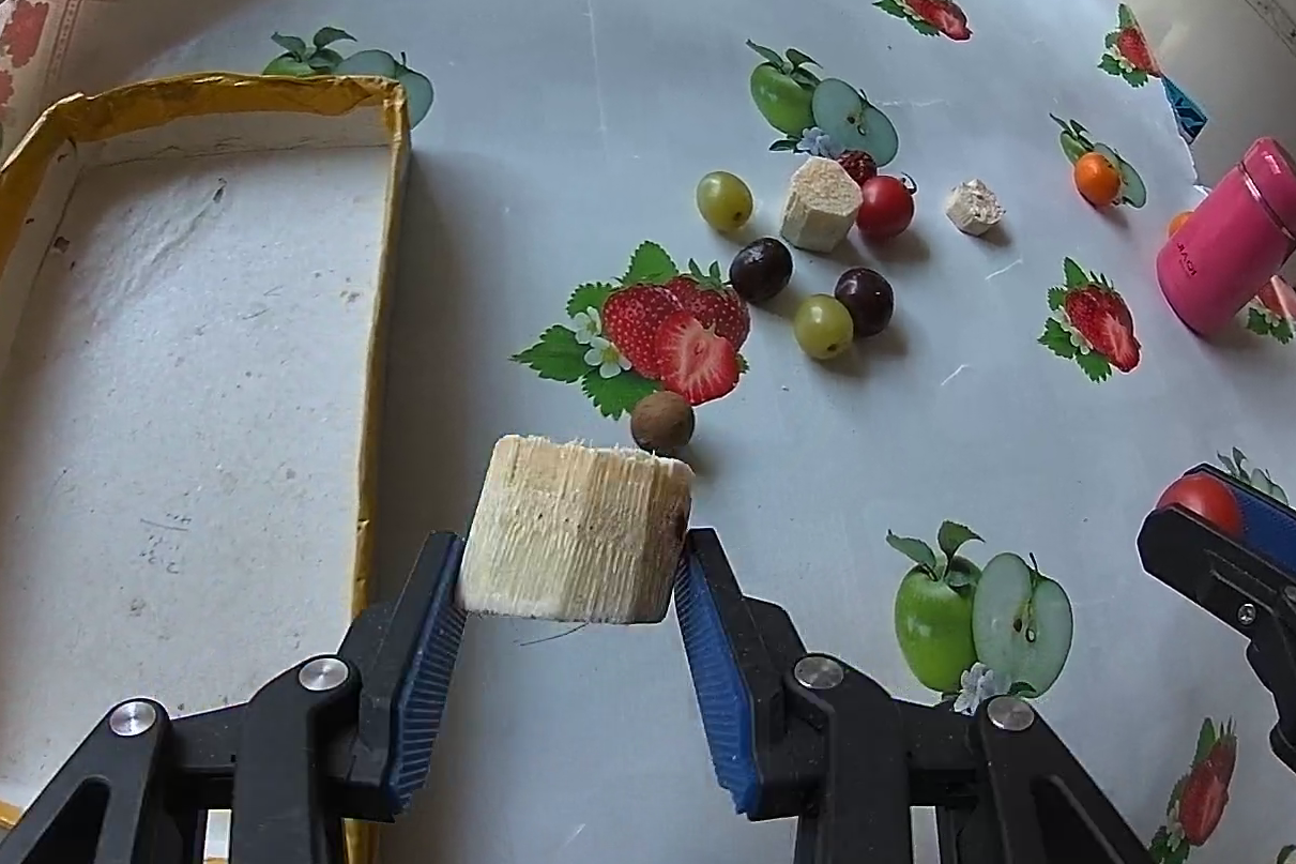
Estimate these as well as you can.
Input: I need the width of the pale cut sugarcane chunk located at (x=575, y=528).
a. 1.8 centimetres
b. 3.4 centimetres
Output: b.
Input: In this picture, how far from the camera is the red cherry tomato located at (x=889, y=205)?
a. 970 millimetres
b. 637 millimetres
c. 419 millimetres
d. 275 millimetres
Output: d.
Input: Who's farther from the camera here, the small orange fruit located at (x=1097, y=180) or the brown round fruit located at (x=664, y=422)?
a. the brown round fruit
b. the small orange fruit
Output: b.
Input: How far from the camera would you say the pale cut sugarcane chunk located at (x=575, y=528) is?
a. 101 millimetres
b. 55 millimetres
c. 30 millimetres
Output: a.
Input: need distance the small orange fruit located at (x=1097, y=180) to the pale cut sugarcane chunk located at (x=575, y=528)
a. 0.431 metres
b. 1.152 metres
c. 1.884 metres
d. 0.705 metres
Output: a.
